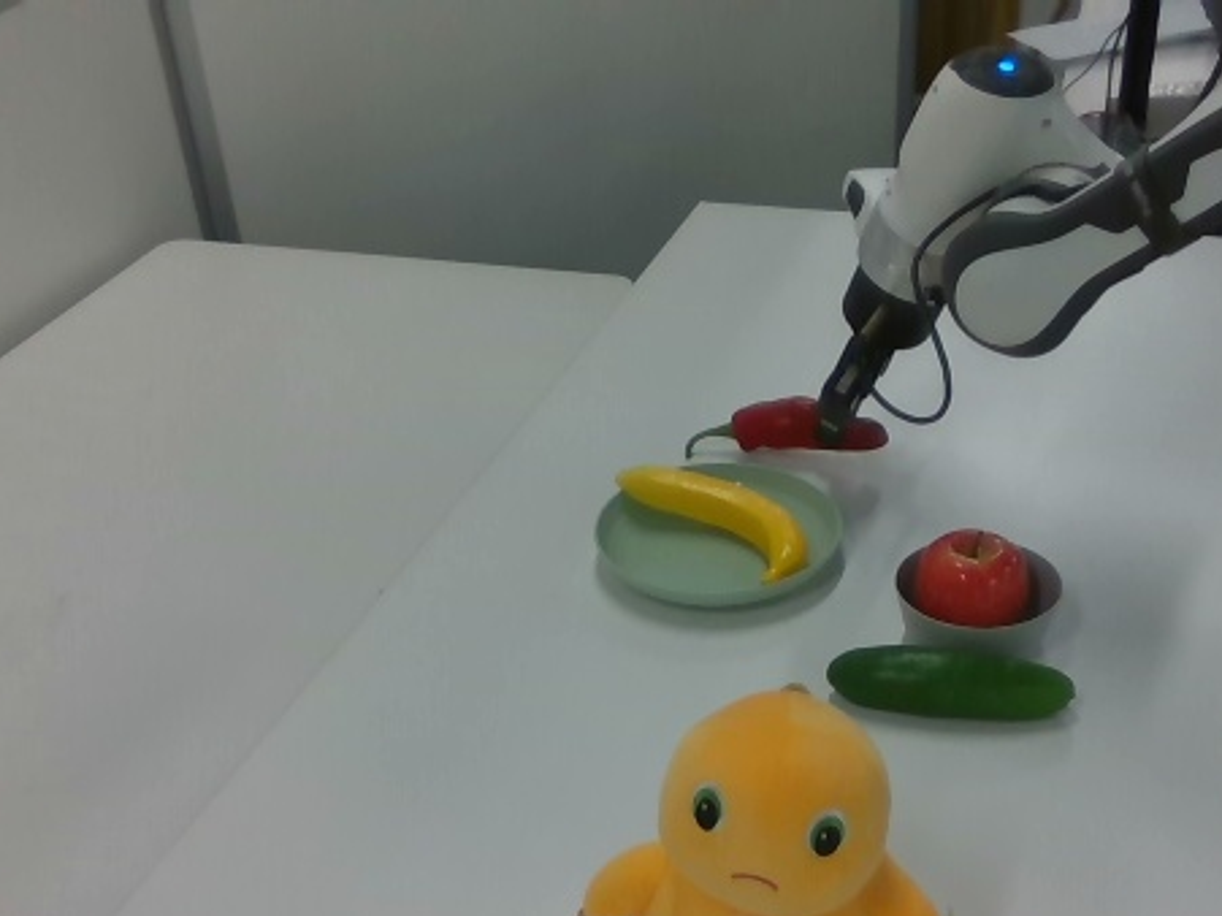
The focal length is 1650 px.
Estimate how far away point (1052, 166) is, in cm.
113.6
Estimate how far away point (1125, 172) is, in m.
1.02
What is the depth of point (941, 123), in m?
1.13
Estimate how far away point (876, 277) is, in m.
1.24
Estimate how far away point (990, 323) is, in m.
1.10
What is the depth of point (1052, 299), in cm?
107.8
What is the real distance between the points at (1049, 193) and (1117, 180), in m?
0.09
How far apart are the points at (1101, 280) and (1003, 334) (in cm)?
7.3
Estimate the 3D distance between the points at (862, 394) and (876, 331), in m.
0.07
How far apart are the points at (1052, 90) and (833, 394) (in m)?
0.28
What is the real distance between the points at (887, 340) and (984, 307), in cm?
18.4
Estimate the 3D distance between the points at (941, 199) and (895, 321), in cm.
11.9
